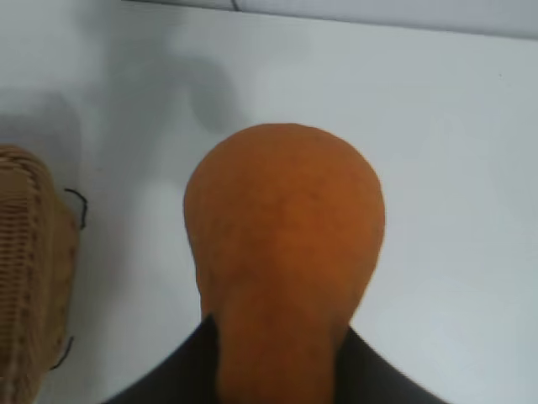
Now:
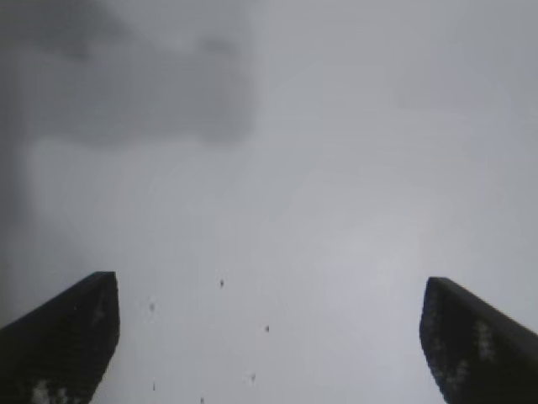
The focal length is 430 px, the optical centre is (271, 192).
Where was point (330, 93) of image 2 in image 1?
[476, 178]
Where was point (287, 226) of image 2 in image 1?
[423, 282]
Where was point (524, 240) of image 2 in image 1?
out of view
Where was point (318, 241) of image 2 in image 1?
[449, 301]
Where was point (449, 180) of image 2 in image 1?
out of view
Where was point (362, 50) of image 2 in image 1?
[508, 149]
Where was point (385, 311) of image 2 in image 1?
out of view
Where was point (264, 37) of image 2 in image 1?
[427, 127]
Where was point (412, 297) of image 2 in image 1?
out of view
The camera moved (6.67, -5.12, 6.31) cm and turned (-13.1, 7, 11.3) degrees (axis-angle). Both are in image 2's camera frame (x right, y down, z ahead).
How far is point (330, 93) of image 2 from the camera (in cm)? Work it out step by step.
In image 1: (476, 178)
Lens distortion: small
Without the rotation = (476, 178) rotated by (13.1, -7, -11.3) degrees = (406, 45)
Parallax in x = 406 - 330 = 76 px
Pixels from centre = 406 - 271 = 135 px
Depth = (focal length × move right - pixels from centre × move ahead) / parallax = (430 × 6.67 - 135 × 6.31) / 76 = (2868.1 - 851.85) / 76 = 2016.25 / 76 = 26.5 cm
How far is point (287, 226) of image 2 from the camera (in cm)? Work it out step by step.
In image 1: (423, 282)
Lens distortion: small
Without the rotation = (423, 282) rotated by (13.1, -7, -11.3) degrees = (369, 157)
Parallax in x = 369 - 287 = 82 px
Pixels from centre = 369 - 271 = 98 px
Depth = (focal length × move right - pixels from centre × move ahead) / parallax = (430 × 6.67 - 98 × 6.31) / 82 = (2868.1 - 618.38) / 82 = 2249.72 / 82 = 27.4 cm
